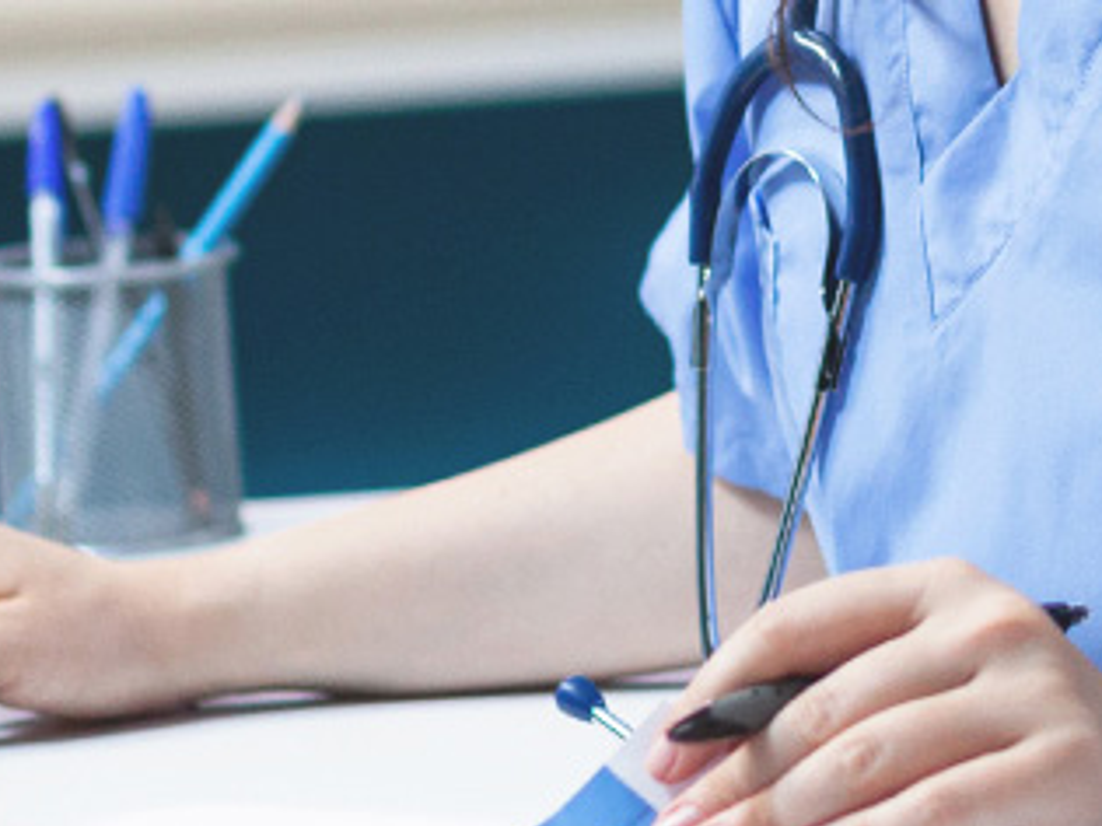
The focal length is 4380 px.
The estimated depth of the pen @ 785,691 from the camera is 1.023 m.
